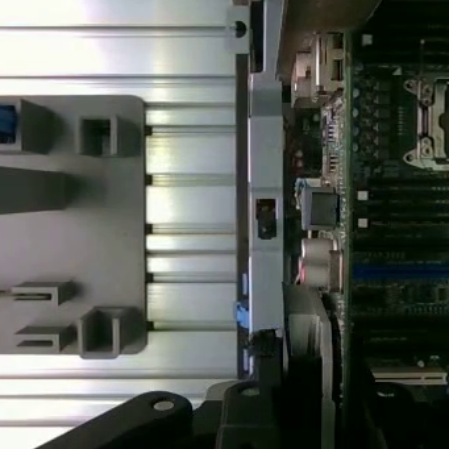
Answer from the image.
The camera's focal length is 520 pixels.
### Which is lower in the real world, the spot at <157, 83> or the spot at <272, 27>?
The spot at <157, 83>.

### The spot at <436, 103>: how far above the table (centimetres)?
1.9 cm.

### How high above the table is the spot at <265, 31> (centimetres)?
15.0 cm.

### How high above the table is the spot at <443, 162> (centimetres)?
1.8 cm.

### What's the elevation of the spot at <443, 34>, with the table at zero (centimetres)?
1.8 cm.

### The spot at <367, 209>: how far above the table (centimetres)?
2.2 cm.

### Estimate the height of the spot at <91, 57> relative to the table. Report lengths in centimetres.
0.0 cm.

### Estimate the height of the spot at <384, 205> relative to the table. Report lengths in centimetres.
2.0 cm.

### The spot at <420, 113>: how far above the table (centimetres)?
2.0 cm.

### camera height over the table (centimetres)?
41.5 cm.

